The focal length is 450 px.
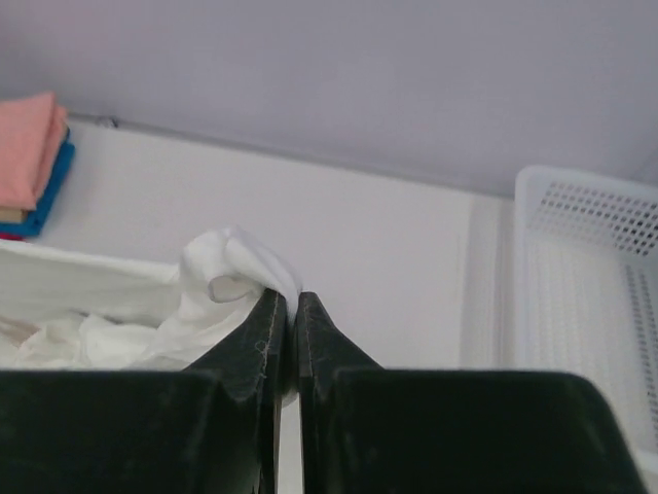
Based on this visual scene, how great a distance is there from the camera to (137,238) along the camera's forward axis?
61.2 centimetres

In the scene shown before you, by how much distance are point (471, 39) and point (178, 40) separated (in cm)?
39.6

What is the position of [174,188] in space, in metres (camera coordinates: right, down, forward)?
(-0.238, -0.089, 0.669)

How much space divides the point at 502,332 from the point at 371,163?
0.329 m

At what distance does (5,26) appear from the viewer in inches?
26.06

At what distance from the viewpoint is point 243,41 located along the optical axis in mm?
603

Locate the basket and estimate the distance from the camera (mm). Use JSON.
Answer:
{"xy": [621, 267], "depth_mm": 635}

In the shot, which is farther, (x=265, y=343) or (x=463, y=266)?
(x=463, y=266)

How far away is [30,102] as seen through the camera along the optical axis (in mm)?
639

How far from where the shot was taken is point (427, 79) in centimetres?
59.4

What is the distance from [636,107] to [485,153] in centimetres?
18.3

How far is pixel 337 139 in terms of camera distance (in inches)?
27.80

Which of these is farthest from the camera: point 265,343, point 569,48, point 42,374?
point 569,48

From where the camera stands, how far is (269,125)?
71.1 centimetres

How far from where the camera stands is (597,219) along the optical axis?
0.624 metres

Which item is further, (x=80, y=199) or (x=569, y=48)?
(x=80, y=199)

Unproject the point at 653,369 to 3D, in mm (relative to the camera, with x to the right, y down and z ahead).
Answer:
(384, 146, 549)

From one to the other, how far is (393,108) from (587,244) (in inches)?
13.24
